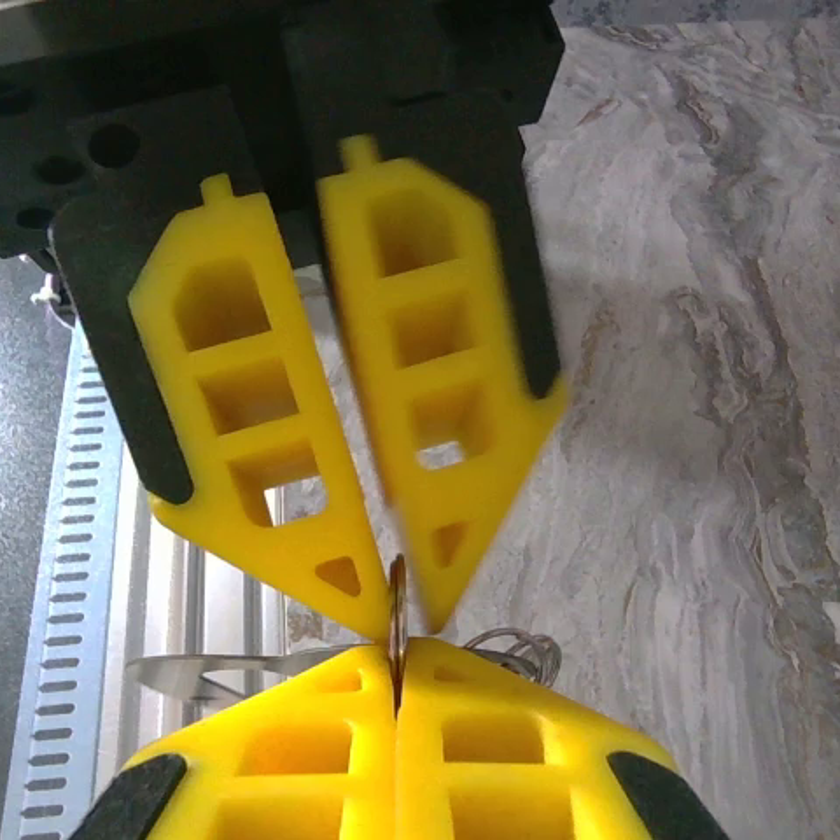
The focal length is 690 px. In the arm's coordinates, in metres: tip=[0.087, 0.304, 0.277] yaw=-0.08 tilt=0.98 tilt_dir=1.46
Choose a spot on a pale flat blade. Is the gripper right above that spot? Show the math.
Pale flat blade: at (202, 664)
Spot straight below the gripper: (373, 786)
Gap right in the picture ≈ -0.086 m
Gap up in the picture ≈ 0.054 m
Picture right, in the arm's axes = (cos(yaw), sin(yaw)) = (cos(-0.08), sin(-0.08)) = (0.997, -0.080)
Picture up, in the arm's axes = (-sin(yaw), cos(yaw)) = (0.080, 0.997)
Move = gap right × picture right + gap up × picture up = -0.086 × (0.997, -0.080) + 0.054 × (0.080, 0.997) = (-0.081, 0.061) m
New position = tip + move = (0.087, 0.304) + (-0.081, 0.061) = (0.006, 0.365) m
Distance to move = √((-0.081)² + 0.061²) = 0.101 m
Lined up (within 0.02 m)? 0.101 ≥ 0.02, so no
